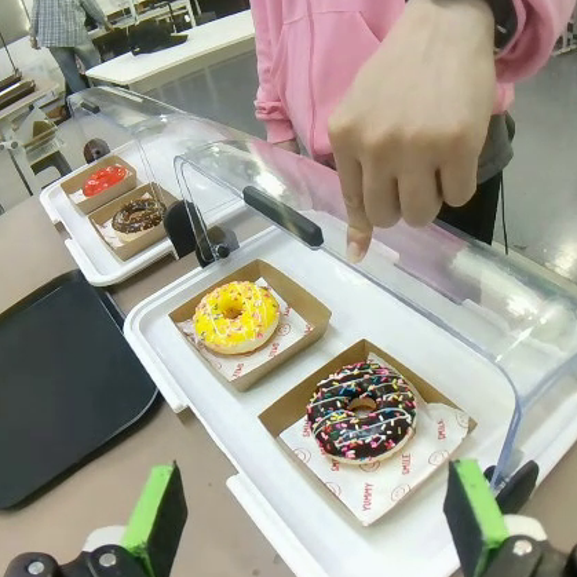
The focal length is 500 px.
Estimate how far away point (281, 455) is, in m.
0.431
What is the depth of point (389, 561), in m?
0.346
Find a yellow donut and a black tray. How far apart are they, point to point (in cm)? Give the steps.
Yellow donut: pixel (237, 316), depth ≈ 54.0 cm
Black tray: pixel (51, 384), depth ≈ 55.5 cm
Gap across the image ≈ 24.9 cm
Depth gap = 55.5 − 54.0 = 1.5 cm
Total distance = √(gap across the image² + depth gap²) = √(24.9² + 1.5²) = 24.9 cm
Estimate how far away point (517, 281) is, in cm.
29.2
